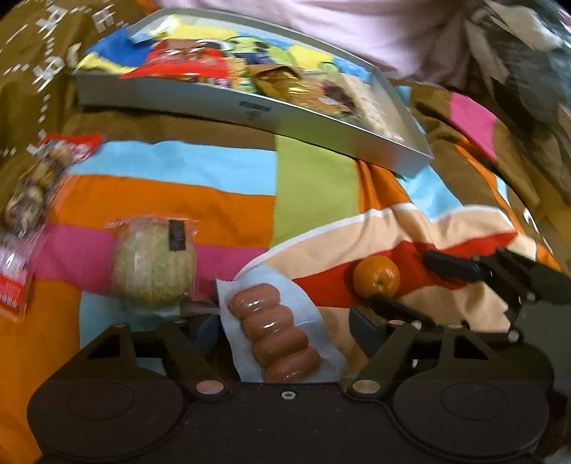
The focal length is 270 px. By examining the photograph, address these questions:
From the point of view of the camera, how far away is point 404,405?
0.049m

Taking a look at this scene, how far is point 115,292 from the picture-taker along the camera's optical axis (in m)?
0.114

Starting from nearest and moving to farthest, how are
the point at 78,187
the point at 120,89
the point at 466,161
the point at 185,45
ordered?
the point at 78,187 < the point at 120,89 < the point at 185,45 < the point at 466,161

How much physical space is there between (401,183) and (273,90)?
160 mm

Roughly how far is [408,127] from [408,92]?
8.7cm

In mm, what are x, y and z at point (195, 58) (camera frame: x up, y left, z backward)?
(150, 75, -166)

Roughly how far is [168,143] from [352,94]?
0.194 meters

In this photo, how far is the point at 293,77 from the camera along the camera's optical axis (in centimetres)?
22.0

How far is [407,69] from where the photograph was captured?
15.19 inches

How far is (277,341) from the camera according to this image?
0.123 metres

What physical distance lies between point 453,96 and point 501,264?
27.1 centimetres

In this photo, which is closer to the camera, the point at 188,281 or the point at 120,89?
the point at 188,281

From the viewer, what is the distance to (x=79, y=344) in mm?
99

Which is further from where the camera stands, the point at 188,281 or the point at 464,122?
the point at 464,122

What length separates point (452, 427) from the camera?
3.8 cm

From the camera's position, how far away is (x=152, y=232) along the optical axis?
0.131m

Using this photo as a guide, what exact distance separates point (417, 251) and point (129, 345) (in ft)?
0.748

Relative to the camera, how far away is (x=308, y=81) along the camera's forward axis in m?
0.258

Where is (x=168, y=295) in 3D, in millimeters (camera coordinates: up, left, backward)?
(-25, 61, -124)

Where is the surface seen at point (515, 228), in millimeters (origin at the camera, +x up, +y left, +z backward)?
(19, -250, -216)

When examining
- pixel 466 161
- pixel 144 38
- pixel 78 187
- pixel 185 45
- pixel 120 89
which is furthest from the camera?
pixel 466 161

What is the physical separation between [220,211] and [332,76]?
22.1 cm

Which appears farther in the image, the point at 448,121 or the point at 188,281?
the point at 448,121
